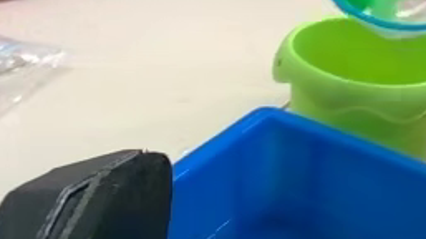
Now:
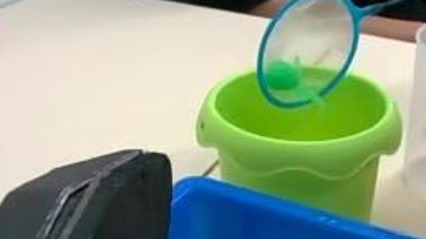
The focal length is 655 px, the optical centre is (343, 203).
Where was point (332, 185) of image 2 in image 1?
[395, 128]
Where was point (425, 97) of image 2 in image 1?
out of view
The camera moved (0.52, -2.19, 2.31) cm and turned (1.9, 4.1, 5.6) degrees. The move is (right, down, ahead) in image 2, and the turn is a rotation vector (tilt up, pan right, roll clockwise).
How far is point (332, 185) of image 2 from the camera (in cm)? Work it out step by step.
In image 1: (395, 128)
Lens distortion: small
With the camera's turn undone = (395, 128) rotated by (-1.9, -4.1, -5.6) degrees = (342, 148)
Shift in y = 148 − 185 = -37 px
Pixels from centre = 148 − 203 = -55 px
Depth = (focal length × move down − pixels from centre × move ahead) ÷ shift = (655 × (-2.19) − (-55) × 2.31) ÷ (-37) = (-1434.45 − (-127.05)) ÷ (-37) = -1307.4 ÷ (-37) = 35.3 cm
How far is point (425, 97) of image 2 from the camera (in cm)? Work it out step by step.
In image 1: out of view, so can't triangulate
Estimated depth ≈ 44.3 cm
